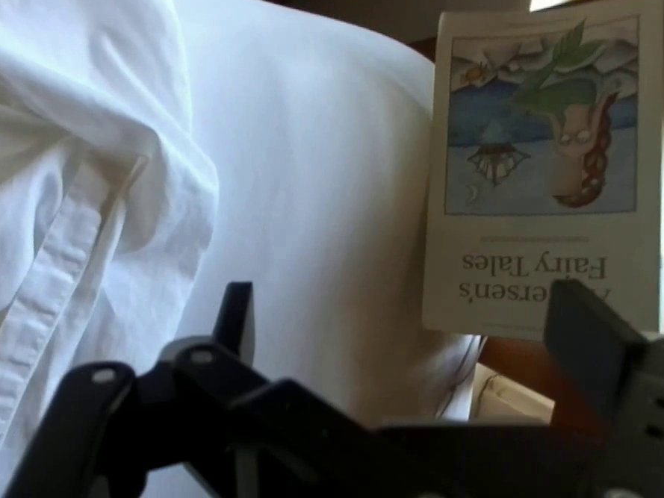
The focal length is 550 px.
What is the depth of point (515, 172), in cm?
32.9
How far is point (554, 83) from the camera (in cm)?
32.5
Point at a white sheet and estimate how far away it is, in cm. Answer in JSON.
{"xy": [45, 148], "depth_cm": 23.3}
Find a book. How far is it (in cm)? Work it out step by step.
Location: (541, 132)
Edges: (540, 340), (560, 9)
Apparent span = sqrt((560 - 540)^2 + (340 - 9)^2) = 332 px
True span: about 19.7 cm
Distance from the camera = focal length * true span / apparent span = 550 * 19.7 / 332 = 32.6 cm
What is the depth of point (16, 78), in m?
0.203
